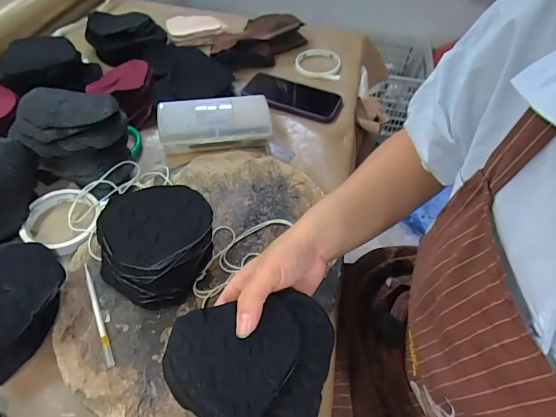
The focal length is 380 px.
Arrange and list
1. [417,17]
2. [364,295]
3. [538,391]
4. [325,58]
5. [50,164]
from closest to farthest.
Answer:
[538,391]
[50,164]
[364,295]
[325,58]
[417,17]

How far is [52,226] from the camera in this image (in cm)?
46.6

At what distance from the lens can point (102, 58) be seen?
659 mm

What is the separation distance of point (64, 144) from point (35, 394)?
277 millimetres

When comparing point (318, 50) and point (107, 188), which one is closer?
point (107, 188)

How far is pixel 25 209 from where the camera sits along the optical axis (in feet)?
1.449

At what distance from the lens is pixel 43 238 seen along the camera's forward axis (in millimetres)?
452

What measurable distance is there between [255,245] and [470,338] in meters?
0.253

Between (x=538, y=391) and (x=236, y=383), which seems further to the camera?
(x=236, y=383)

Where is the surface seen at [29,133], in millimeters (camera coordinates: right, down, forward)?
(-296, -90, 456)

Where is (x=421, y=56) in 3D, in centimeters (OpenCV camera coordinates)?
(60.3, -63.8, 160.7)

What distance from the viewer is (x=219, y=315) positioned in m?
0.315

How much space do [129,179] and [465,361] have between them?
43.2 centimetres

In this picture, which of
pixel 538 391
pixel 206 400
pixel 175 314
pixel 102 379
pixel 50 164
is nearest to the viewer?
pixel 538 391

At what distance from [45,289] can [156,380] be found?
134 mm

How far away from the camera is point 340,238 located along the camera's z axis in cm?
37.5

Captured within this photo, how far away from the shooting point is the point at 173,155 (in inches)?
22.12

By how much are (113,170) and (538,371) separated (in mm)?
475

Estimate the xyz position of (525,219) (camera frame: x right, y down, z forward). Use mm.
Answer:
(155, 7, 240)

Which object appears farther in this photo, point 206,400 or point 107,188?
point 107,188

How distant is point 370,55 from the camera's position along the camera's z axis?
31.60 inches

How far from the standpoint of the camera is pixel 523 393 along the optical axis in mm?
228

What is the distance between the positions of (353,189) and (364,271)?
0.624 ft
